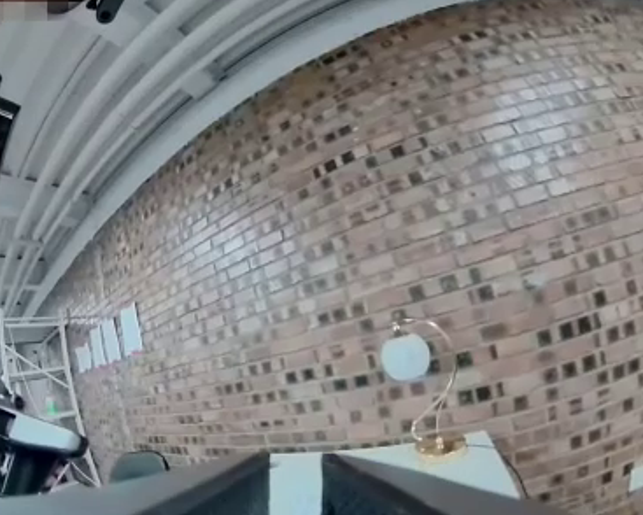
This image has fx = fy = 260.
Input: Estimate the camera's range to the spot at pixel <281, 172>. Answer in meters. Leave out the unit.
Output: 1.112
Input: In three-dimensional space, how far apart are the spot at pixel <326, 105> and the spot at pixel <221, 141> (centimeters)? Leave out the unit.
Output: 55.7
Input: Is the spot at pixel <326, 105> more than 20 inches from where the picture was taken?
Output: yes
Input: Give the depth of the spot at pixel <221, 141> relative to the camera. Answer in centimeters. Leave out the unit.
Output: 129.2
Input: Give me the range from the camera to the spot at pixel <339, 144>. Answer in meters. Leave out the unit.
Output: 1.040
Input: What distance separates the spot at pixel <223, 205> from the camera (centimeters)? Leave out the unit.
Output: 119.7
